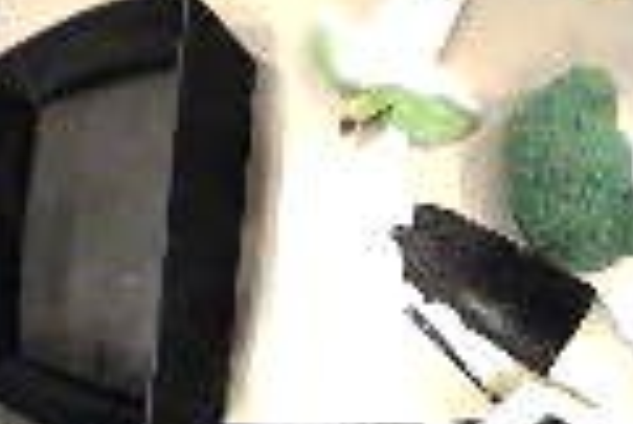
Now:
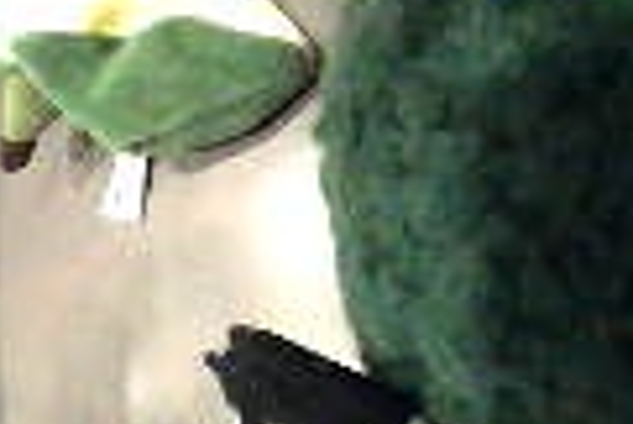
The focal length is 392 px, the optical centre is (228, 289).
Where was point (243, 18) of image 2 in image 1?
[464, 99]
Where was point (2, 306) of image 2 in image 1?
[286, 208]
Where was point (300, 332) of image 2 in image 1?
[474, 210]
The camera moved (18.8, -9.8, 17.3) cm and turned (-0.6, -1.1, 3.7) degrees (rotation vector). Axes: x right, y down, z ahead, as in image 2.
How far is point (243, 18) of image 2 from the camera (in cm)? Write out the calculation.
Match in image 1: (464, 99)
Lens distortion: too large to triangulate
Depth by eye ≈ 9.9 cm
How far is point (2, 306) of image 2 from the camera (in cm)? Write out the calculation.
Match in image 1: (286, 208)
Lens distortion: too large to triangulate
Depth by eye ≈ 20.6 cm
